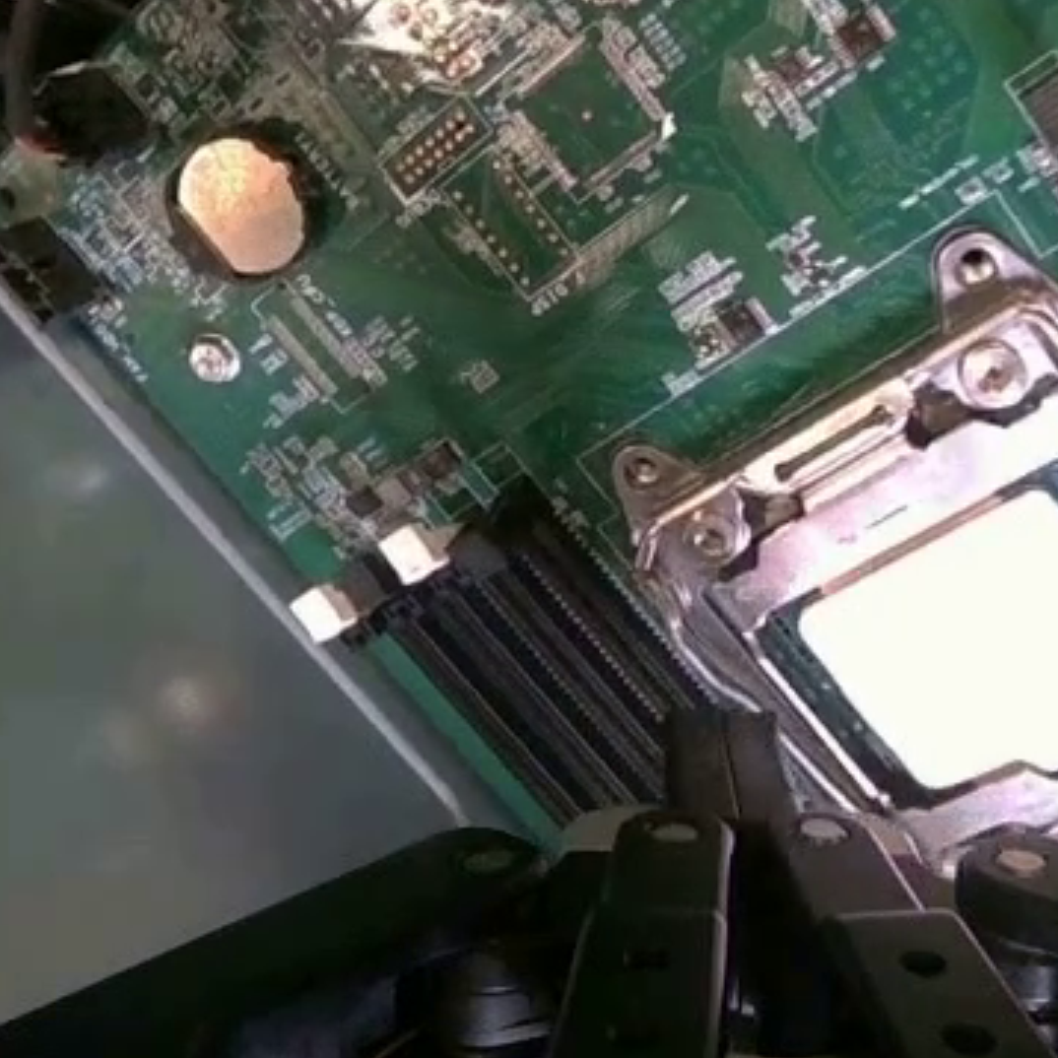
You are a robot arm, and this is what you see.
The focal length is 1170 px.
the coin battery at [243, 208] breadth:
21 mm
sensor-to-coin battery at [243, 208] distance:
165 mm
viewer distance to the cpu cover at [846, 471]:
161 mm
